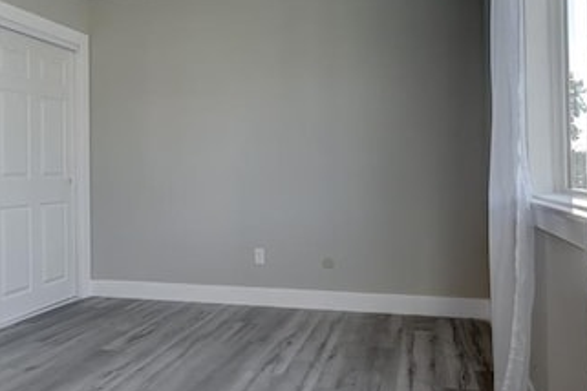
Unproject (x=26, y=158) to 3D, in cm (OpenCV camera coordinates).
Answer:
(-190, -27, 365)

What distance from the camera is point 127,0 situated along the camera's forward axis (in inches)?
164

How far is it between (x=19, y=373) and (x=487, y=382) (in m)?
2.29

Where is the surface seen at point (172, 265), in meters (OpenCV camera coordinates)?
(-0.96, 0.55, 4.19)

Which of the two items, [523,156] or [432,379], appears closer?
[523,156]

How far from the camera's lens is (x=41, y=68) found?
3.78m

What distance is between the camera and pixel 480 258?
3705mm

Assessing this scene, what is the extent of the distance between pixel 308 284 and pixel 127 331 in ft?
4.31

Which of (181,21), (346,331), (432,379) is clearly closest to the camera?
(432,379)

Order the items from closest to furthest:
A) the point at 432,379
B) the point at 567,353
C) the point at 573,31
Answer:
the point at 567,353 < the point at 573,31 < the point at 432,379

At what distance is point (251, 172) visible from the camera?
402 centimetres

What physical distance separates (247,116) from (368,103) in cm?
90

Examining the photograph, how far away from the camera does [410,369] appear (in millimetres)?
2782

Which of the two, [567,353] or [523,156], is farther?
[523,156]

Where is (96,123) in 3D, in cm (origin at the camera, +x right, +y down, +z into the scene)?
(-164, -60, 429)

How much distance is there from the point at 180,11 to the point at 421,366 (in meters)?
3.06

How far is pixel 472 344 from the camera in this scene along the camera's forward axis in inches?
126

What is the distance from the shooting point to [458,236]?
3.73 m

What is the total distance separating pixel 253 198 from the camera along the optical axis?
13.2 ft

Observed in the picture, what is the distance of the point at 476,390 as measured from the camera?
8.35ft

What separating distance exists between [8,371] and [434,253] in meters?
2.69

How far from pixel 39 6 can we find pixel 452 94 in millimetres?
2988

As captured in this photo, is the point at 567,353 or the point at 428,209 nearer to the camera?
the point at 567,353
